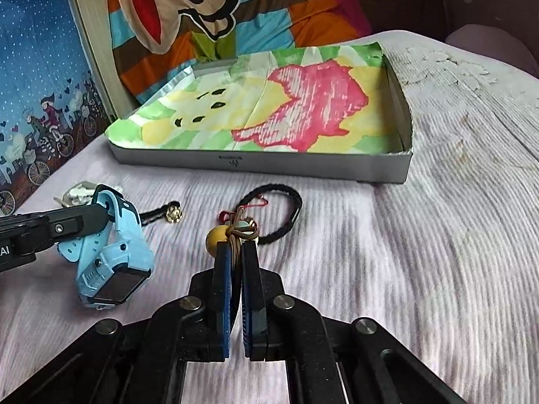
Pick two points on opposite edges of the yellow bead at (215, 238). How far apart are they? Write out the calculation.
Real size ≈ 1.5 cm
Edge pixels: (207, 250), (225, 225)
Apparent size = √((225 − 207)² + (250 − 225)²) = 31 px
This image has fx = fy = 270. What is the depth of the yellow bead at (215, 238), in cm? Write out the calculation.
Distance = focal length × real size / apparent size = 270 × 1.5 / 31 = 13.1 cm
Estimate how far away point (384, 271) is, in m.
0.139
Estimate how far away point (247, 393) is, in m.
0.118
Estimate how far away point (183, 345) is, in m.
0.061
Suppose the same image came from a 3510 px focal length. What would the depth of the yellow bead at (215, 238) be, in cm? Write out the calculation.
Distance = focal length × real size / apparent size = 3510 × 1.5 / 31 = 169.8 cm
